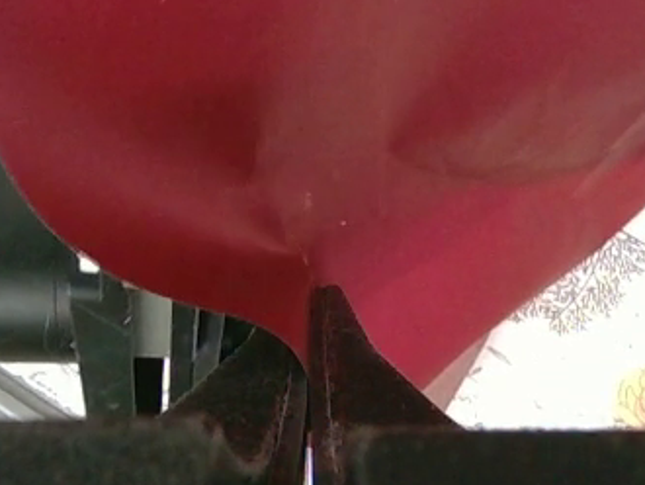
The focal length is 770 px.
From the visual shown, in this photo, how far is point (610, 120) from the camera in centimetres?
17.9

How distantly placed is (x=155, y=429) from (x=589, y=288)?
19.4 cm

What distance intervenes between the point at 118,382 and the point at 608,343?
13.5cm

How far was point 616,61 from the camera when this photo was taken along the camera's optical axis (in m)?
0.170

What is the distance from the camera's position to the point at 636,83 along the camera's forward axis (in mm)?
173

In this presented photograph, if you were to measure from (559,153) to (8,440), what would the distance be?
168mm

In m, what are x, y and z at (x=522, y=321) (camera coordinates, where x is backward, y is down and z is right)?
(-0.226, 0.023, 0.059)

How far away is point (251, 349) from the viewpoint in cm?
10.7

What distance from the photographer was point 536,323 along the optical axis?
22.4 cm

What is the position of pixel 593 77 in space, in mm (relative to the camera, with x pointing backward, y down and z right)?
(-171, -37, 61)

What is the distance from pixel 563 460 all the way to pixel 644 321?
0.189 m

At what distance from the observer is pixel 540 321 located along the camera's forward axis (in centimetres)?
22.3

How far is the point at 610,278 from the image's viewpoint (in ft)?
0.680

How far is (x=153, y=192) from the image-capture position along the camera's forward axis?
0.114 meters

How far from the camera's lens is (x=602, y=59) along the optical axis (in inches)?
6.64

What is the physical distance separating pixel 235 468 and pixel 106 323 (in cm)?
10.3

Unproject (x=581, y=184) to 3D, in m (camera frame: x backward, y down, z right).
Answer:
(-0.192, -0.015, 0.065)
